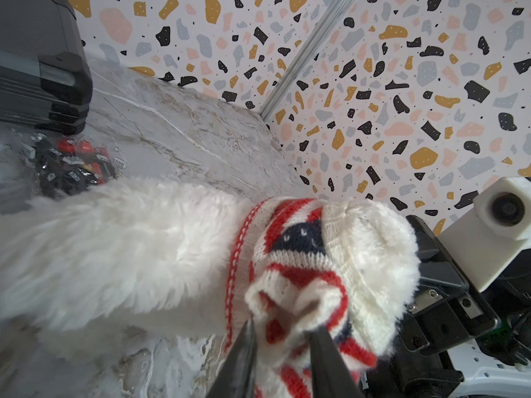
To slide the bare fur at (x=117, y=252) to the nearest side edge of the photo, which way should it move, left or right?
Left.
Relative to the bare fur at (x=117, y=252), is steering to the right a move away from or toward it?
Away from.
